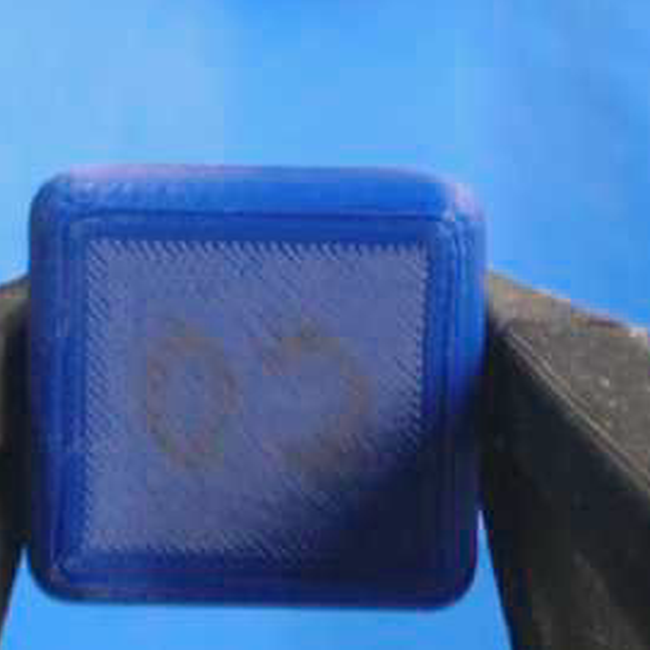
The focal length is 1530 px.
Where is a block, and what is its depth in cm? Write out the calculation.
Position in the image: (256, 386)
Opposite edges: (30, 387), (475, 387)
Span in the image = 475 − 30 = 445 px
Physical span ≈ 4.1 cm
Depth = focal length × physical span / span in the image = 1530 × 4.1 / 445 = 14.1 cm
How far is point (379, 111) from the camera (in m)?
0.562
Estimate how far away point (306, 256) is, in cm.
14.0
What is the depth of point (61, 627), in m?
0.426
